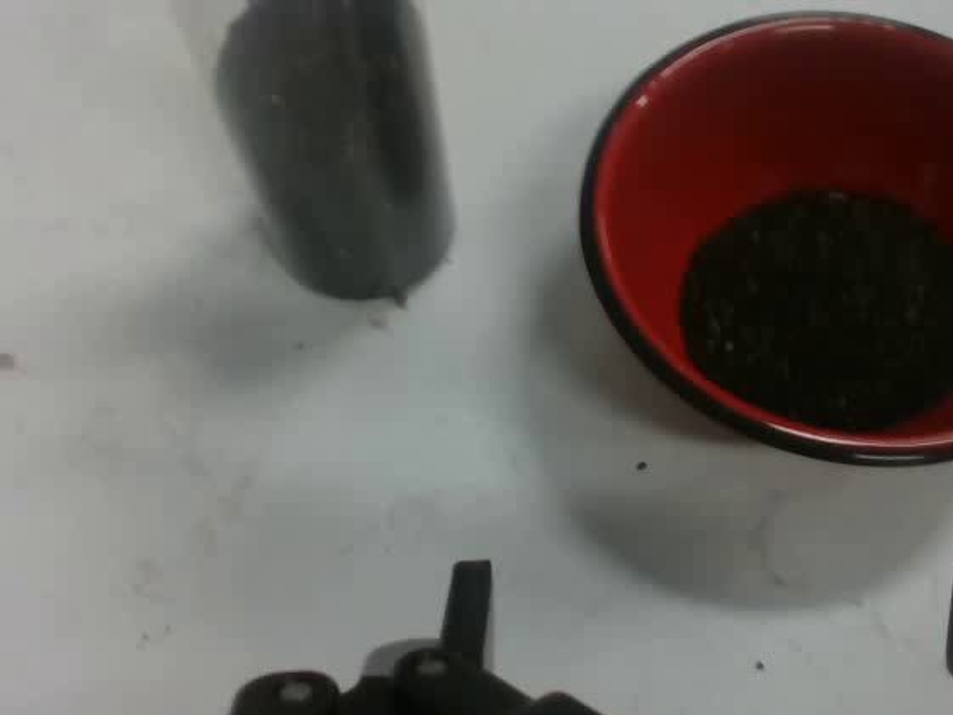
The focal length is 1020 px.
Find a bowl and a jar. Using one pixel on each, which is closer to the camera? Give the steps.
Bowl: pixel (845, 230), depth ≈ 34.8 cm
Jar: pixel (342, 143), depth ≈ 28.4 cm
Compare the depths: 28.4 < 34.8
Closer to the camera: jar
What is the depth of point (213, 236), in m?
0.366
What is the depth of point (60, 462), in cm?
33.0
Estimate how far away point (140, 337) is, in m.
0.349
